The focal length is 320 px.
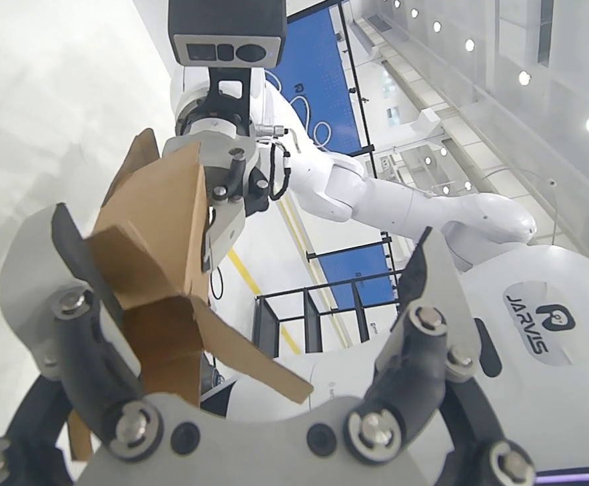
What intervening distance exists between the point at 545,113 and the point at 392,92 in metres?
2.490

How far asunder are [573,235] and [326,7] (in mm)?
4146

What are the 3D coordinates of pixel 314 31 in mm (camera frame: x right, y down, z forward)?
(186, -1798, 2580)

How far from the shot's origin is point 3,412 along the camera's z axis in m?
0.223

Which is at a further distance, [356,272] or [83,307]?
[356,272]

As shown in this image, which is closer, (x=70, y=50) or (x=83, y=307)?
(x=83, y=307)

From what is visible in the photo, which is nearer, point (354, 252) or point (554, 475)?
point (554, 475)

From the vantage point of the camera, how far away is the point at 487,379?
376mm

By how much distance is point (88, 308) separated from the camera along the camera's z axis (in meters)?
0.069

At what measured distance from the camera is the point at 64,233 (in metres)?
0.084

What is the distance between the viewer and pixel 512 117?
177.08 inches

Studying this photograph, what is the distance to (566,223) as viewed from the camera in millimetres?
4307

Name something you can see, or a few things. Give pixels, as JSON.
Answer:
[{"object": "carton", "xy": [152, 236]}]

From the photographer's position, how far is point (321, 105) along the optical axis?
304.0cm

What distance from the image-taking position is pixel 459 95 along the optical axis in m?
5.390

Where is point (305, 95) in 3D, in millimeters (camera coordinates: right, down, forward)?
(112, -1410, 2976)

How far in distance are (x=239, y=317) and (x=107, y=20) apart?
1.900 meters

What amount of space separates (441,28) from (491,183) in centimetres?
268.7
